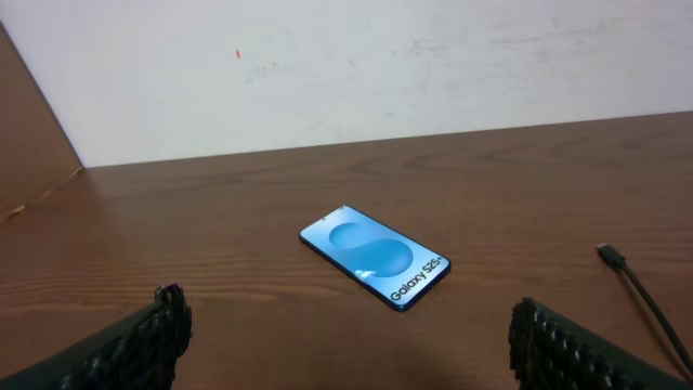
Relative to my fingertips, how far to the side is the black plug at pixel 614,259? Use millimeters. Maybe 238 mm right.
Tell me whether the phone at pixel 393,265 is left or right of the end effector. Right, no doubt.
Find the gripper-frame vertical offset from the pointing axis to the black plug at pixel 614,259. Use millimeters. It's 116 mm down.
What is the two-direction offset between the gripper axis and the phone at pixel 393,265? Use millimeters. You'd move 43 mm right and 136 mm down.
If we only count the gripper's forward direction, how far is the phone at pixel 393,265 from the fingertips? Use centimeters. Looks like 20 cm.
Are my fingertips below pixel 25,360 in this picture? No.
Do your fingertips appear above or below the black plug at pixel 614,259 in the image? The fingertips appear below the black plug at pixel 614,259 in the image.
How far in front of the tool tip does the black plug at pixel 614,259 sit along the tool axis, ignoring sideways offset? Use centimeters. It's 18 cm.
